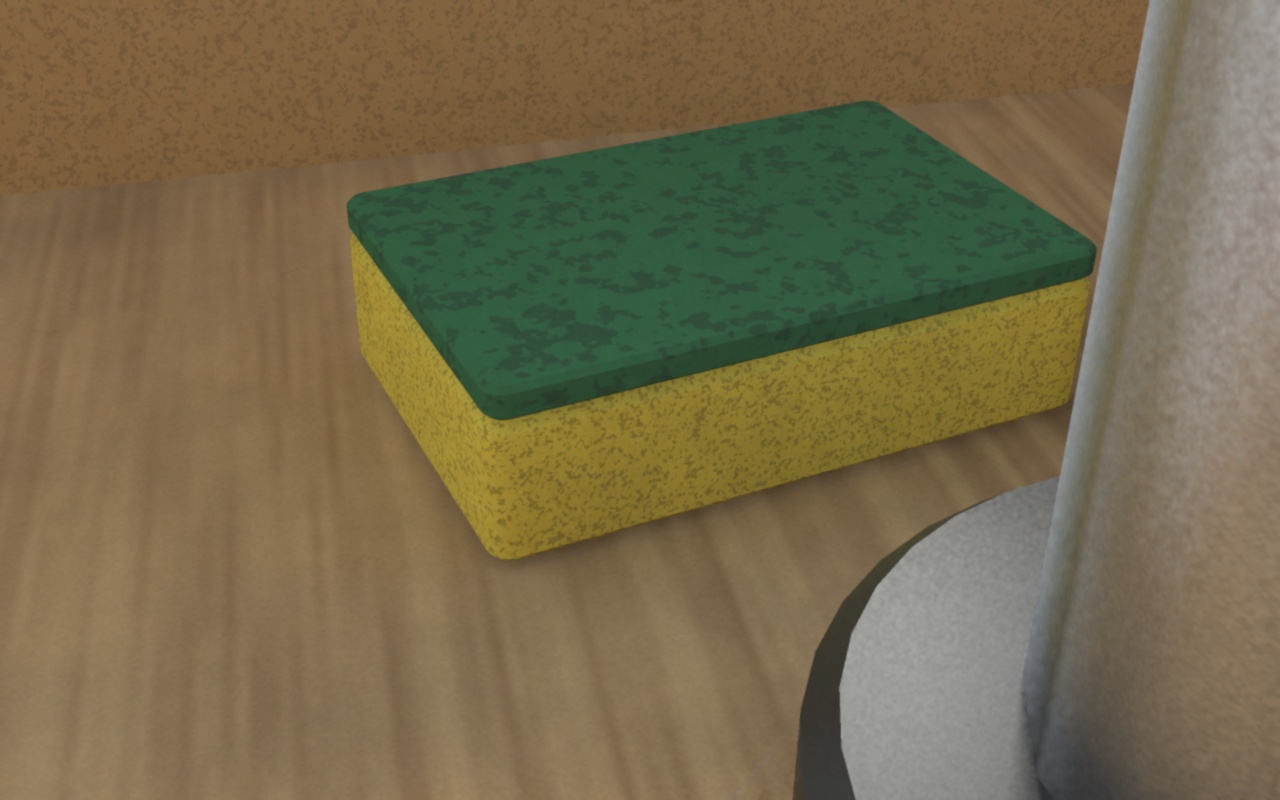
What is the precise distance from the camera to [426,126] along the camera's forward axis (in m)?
0.374

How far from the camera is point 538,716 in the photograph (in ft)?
0.723

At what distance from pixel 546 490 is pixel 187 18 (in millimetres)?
165

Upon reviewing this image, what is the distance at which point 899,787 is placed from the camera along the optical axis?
0.163m

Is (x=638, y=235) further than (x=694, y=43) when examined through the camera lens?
No

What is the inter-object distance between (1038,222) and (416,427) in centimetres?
11.3

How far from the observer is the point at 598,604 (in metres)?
0.241

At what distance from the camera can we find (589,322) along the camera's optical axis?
0.246 m

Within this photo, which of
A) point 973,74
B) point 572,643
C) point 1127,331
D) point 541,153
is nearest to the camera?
point 1127,331

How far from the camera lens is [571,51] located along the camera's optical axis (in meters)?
0.374

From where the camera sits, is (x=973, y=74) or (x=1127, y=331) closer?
(x=1127, y=331)

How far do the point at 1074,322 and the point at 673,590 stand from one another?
8.8cm

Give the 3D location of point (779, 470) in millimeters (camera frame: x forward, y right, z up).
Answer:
(262, 23, -12)

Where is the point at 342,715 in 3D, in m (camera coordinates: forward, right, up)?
(0.220, -0.041, -0.043)

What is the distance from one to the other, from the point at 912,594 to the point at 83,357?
0.583 ft

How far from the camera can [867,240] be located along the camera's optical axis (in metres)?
0.270

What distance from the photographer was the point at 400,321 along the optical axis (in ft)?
0.870
